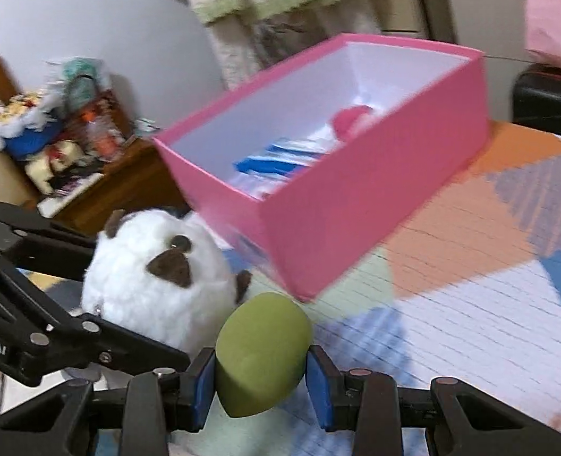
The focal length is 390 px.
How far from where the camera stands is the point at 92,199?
108.2cm

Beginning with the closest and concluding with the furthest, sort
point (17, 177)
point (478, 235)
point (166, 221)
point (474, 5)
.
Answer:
point (166, 221), point (478, 235), point (474, 5), point (17, 177)

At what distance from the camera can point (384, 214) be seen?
31.1cm

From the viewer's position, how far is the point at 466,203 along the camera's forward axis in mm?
326

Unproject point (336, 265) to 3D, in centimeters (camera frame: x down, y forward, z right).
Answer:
(2.8, 30.1, 4.3)

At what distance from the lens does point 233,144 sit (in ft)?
1.398

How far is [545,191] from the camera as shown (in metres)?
0.304

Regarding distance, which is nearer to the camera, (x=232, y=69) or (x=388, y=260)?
(x=388, y=260)

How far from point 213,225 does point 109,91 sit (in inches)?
43.77

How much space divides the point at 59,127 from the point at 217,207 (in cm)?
108.2

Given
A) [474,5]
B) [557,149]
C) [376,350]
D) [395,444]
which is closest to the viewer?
[395,444]

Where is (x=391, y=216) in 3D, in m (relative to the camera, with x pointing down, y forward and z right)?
(-0.010, 0.317, 0.091)

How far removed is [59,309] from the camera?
130 millimetres

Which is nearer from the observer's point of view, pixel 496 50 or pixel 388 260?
pixel 388 260

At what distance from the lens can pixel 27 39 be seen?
1063 millimetres

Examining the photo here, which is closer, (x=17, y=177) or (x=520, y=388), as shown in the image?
(x=520, y=388)

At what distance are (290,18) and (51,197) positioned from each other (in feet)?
3.384

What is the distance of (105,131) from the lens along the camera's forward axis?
1.106 m

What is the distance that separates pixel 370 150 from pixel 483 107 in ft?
0.563

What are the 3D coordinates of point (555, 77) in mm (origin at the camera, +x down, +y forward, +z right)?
(-357, 686, 620)

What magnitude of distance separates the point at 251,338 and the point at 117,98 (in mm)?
1339

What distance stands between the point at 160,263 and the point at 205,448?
0.157 meters

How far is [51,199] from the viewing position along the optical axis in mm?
1082
